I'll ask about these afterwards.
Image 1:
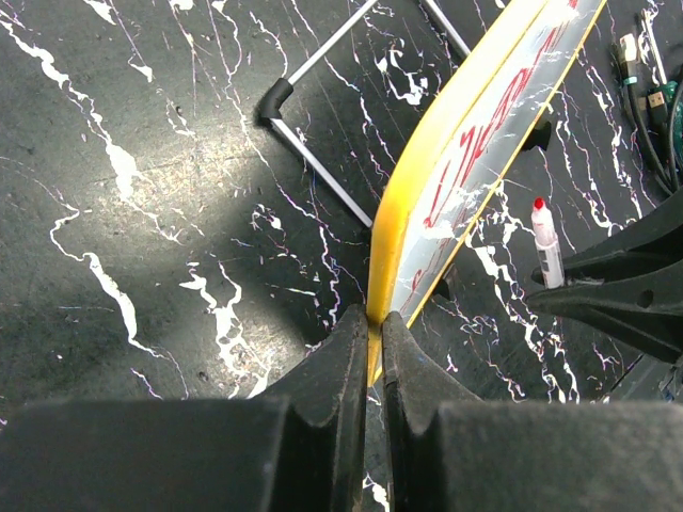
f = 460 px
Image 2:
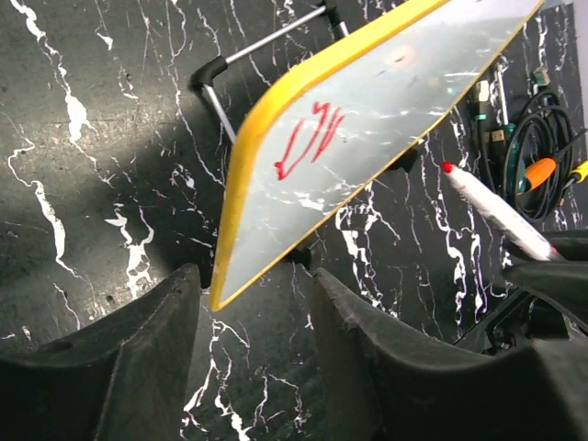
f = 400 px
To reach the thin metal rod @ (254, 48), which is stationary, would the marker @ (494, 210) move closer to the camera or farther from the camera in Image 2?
Farther
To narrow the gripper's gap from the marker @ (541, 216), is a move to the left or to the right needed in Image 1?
Right
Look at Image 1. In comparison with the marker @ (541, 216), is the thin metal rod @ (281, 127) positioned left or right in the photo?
Left
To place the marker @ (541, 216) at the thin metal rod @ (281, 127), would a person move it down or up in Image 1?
Up
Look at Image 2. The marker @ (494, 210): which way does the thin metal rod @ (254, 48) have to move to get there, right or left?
Right
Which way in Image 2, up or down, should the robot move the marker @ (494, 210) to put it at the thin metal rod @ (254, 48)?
Up
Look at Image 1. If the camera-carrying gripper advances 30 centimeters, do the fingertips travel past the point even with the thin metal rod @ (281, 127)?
Yes
